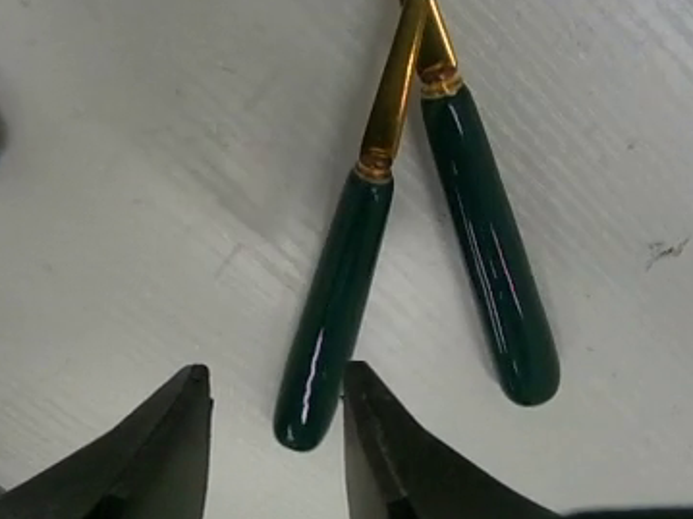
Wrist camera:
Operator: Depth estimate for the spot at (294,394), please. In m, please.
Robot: 0.191 m.
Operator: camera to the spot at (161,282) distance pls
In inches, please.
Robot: 7.4 in.
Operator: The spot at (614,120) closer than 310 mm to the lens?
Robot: Yes.
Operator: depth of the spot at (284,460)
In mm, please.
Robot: 211 mm.
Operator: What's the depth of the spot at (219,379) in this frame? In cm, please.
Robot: 20.0 cm.
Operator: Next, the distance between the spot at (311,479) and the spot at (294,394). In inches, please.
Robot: 1.4 in.
